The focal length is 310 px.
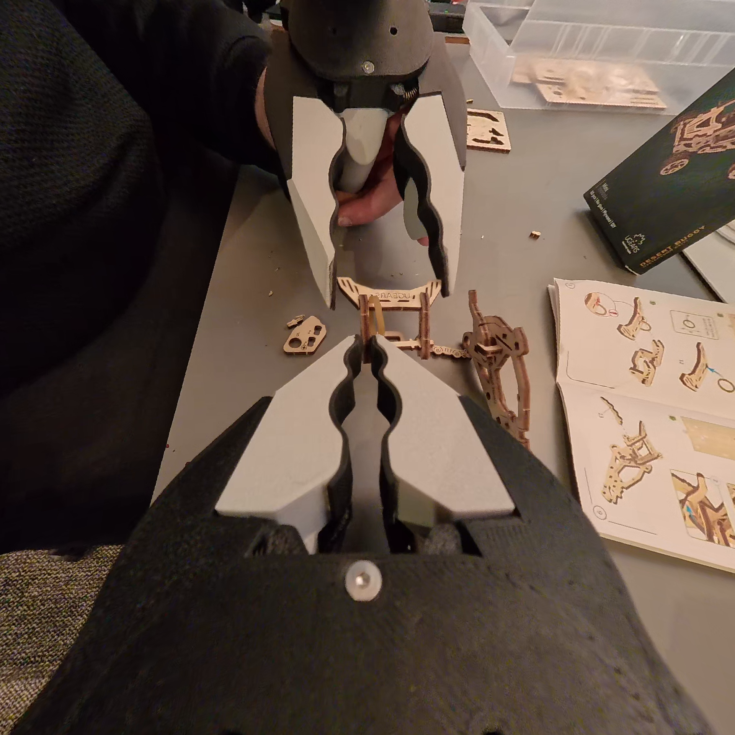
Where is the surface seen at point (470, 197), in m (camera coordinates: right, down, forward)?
(0.098, -0.163, 0.296)

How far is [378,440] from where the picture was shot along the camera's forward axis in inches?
6.84

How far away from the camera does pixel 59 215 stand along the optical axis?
0.15m

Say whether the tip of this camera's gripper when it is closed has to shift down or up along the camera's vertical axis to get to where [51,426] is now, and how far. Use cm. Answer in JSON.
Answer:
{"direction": "down", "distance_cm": 4.9}

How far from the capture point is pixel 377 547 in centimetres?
14.8

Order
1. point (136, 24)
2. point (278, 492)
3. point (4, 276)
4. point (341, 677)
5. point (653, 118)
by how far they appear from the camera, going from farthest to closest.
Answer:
point (653, 118), point (136, 24), point (4, 276), point (278, 492), point (341, 677)

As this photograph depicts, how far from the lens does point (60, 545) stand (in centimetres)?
21.9

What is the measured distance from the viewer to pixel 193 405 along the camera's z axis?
0.18 m

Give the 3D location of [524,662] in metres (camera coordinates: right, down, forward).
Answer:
(0.021, 0.040, 0.041)

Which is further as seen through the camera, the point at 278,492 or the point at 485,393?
the point at 485,393

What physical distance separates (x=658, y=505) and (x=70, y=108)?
365 millimetres

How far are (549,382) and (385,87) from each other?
193 millimetres

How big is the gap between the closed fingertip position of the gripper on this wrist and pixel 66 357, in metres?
0.19

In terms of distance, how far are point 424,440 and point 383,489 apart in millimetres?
86

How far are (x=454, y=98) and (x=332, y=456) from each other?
0.637ft

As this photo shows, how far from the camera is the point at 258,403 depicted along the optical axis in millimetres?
91

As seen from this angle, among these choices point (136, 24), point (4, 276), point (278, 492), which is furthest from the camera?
point (136, 24)

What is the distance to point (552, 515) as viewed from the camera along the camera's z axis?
0.06 m

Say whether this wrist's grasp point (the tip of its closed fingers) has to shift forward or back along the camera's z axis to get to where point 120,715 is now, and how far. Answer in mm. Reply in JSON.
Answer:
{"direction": "back", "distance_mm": 115}

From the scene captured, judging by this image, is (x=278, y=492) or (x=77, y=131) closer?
(x=278, y=492)

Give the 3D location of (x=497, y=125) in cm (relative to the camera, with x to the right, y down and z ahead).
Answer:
(15.3, -28.6, 36.4)

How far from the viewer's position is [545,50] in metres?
0.35

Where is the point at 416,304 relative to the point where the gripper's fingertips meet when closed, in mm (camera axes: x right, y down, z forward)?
(25, -19, 10)

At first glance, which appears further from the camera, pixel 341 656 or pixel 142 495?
pixel 142 495

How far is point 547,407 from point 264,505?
18.2 cm

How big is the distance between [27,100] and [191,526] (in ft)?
0.69

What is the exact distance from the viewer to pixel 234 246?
0.24m
